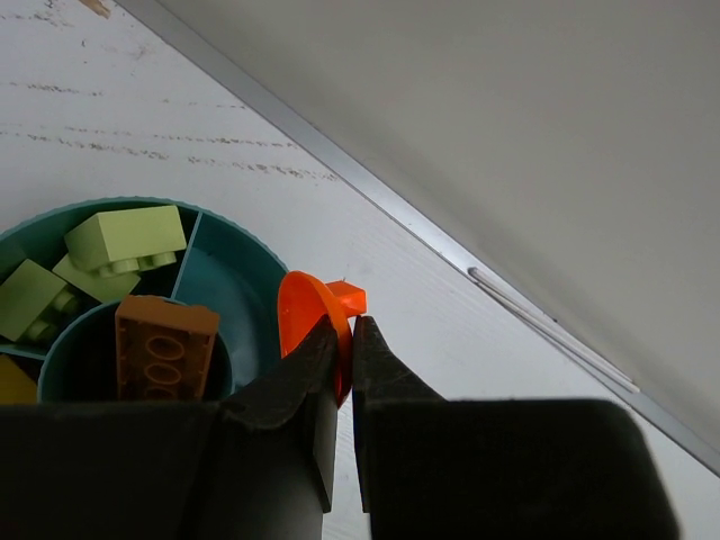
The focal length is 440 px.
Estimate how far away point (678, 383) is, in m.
0.439
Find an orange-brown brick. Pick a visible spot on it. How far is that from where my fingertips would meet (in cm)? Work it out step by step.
Where the fingertips would meet: pixel (345, 324), depth ≈ 14.9 cm
Orange-brown brick: pixel (163, 338), depth ≈ 15.1 cm
Forward = object depth - fingertip depth = 15.1 - 14.9 = 0.2 cm
Right of the fingertips ≈ -6.3 cm
Down from the fingertips ≈ 0.5 cm
Total distance = √(forward² + right² + down²) = √(0.2² + (-6.3)² + 0.5²) = 6.3 cm
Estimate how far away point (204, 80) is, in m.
0.297
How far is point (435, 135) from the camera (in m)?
0.343
